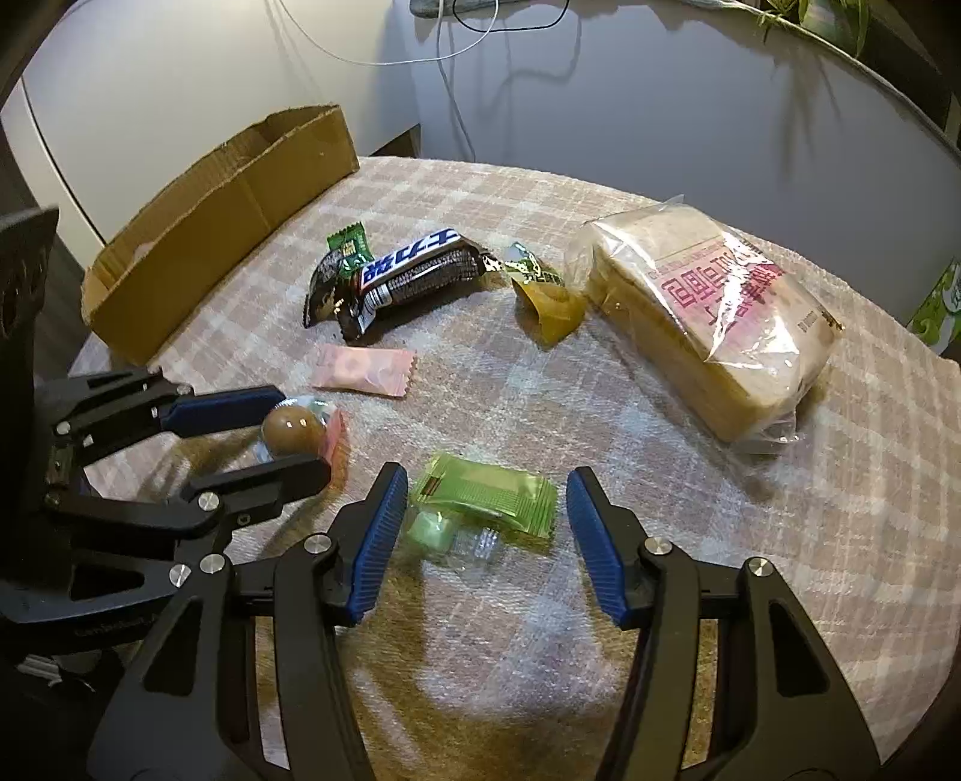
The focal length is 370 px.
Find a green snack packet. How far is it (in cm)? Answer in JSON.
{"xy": [518, 500], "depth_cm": 11.3}
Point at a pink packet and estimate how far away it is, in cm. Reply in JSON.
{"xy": [368, 370], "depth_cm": 15.4}
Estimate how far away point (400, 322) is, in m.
0.172
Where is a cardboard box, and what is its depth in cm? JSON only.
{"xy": [232, 199], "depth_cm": 18.9}
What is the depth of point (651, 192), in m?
0.560
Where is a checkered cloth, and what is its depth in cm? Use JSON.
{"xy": [502, 676], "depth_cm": 9.0}
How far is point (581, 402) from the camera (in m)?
0.141
